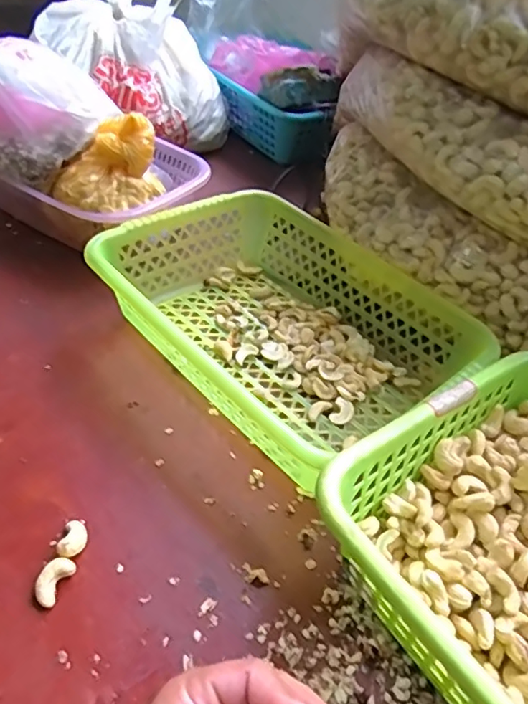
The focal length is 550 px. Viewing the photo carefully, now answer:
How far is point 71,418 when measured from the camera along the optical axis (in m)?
0.45

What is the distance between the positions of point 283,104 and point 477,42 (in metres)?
0.37

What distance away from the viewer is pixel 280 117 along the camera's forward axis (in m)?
0.82

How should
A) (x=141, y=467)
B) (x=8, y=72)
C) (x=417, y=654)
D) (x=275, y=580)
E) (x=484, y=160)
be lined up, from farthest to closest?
(x=8, y=72)
(x=484, y=160)
(x=141, y=467)
(x=275, y=580)
(x=417, y=654)

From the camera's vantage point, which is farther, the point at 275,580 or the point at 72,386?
the point at 72,386

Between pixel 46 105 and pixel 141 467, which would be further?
pixel 46 105

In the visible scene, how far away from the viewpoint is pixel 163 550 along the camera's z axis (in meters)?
0.38

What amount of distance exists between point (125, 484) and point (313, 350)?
0.21 meters

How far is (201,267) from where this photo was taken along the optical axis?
60.8 cm

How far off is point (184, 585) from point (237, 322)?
10.65 inches

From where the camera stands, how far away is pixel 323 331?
0.56 metres

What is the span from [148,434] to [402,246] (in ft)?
0.99

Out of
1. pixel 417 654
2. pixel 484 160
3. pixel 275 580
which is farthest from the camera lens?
pixel 484 160

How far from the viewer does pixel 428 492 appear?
0.39m

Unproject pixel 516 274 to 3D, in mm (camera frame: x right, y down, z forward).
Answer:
(231, -71, 505)

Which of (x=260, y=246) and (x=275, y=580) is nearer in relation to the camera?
(x=275, y=580)

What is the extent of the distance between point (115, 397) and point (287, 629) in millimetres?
234

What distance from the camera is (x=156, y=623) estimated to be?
13.45 inches

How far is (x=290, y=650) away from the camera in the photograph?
0.34 m

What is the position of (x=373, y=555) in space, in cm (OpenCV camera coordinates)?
(5.9, 10.9, 29.5)

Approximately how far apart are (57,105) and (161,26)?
0.941ft

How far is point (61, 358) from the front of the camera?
50.3cm

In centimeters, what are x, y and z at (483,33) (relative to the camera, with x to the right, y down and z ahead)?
(18.4, -26.8, 46.2)
